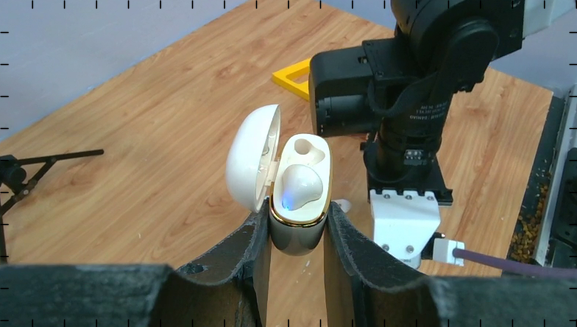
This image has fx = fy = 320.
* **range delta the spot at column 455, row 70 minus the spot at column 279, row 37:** -49.6 centimeters.
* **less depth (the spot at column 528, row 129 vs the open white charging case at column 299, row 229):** The open white charging case at column 299, row 229.
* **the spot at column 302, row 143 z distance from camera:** 14.2 centimeters.
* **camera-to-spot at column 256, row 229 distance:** 10.7 centimeters.
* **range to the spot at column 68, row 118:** 53.9 centimeters.
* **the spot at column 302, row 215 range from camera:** 11.1 centimeters.
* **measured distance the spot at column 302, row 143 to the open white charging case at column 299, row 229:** 4.5 centimeters.
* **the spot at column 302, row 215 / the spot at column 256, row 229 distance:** 1.6 centimeters.
